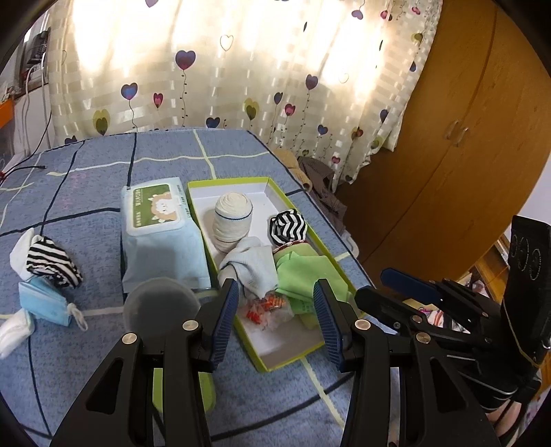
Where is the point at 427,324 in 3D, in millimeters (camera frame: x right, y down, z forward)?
(91, 55, 92)

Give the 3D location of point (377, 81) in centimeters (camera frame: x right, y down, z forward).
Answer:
(42.7, -61.6, 63.2)

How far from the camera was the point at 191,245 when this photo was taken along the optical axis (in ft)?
0.660

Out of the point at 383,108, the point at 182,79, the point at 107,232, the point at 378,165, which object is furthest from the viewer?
the point at 378,165

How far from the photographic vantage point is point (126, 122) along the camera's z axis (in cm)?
40.7

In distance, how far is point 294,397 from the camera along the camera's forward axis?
0.170 m

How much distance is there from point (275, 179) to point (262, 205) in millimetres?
89

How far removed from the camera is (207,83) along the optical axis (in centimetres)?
48.4

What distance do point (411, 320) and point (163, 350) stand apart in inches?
5.12

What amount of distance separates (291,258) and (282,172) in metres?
0.249

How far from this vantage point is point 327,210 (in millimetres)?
815

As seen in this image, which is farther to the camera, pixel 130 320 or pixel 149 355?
pixel 130 320

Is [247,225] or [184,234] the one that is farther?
[247,225]

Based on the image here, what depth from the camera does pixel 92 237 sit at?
0.707 feet

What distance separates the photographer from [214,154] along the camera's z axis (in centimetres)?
45.2

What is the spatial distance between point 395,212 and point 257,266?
91.1cm

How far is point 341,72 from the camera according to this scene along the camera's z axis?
0.617 meters
